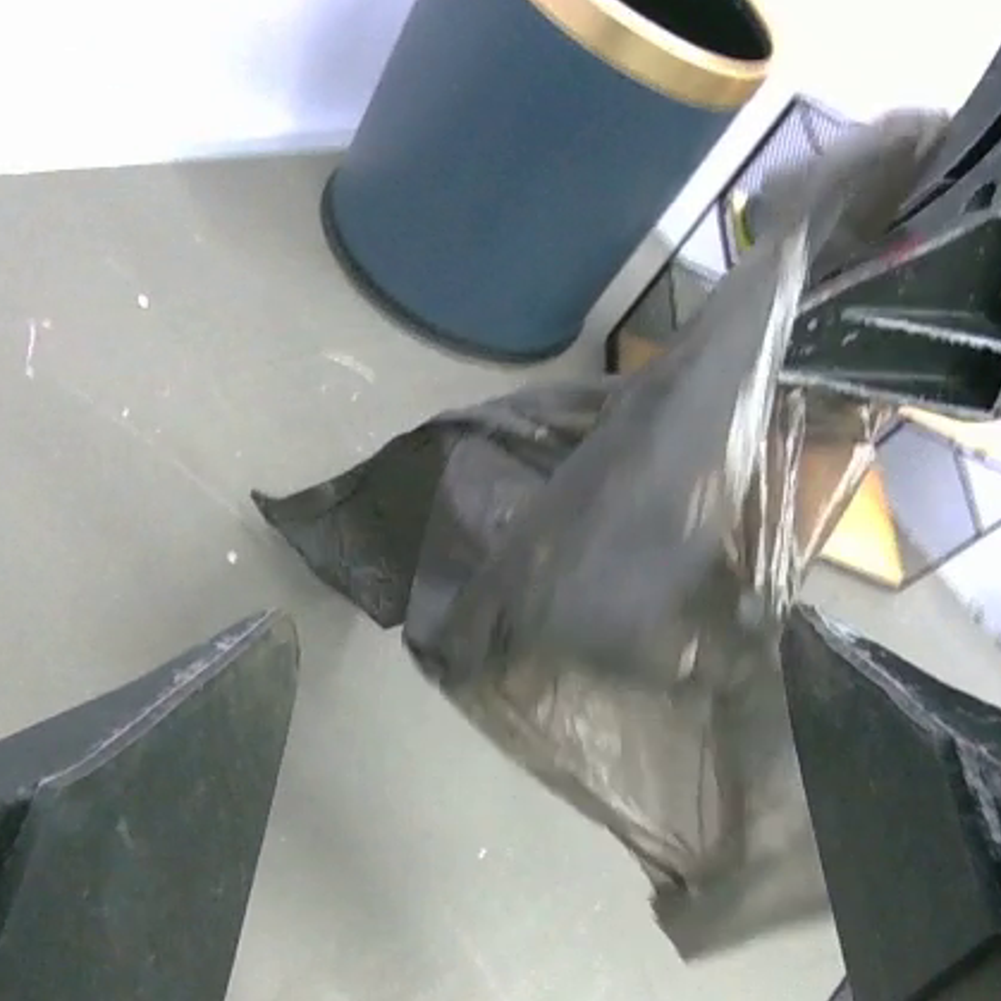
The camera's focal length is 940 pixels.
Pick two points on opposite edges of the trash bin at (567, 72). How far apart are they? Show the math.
Actual span: about 20.7 cm
Opposite edges: (392, 54), (677, 188)
Span in pixels = sqrt((677 - 392)^2 + (188 - 54)^2) = 315 px
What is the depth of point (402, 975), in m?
0.44
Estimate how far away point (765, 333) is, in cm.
21.9
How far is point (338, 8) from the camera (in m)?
0.69
